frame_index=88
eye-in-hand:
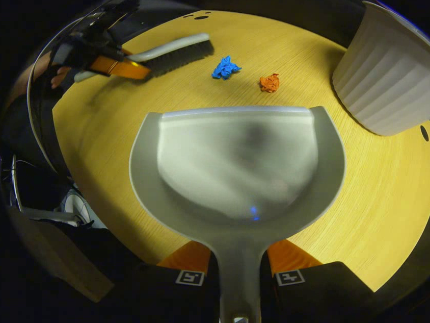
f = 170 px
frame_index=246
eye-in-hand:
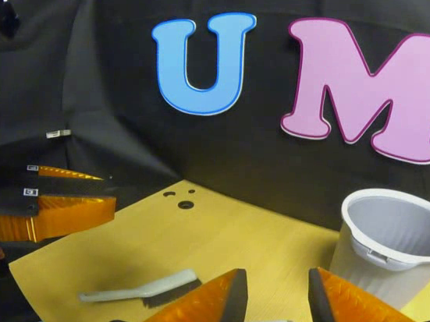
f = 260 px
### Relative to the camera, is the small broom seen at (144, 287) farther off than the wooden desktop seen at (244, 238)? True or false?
False.

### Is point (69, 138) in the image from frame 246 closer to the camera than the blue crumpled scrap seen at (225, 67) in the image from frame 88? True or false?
False.

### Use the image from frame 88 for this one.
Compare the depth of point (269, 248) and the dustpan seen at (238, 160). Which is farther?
The dustpan seen at (238, 160).

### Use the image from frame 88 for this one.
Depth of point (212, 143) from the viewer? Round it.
18 centimetres.

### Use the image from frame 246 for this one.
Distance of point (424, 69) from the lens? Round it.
30 centimetres.

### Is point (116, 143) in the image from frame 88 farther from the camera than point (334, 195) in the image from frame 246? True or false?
False.

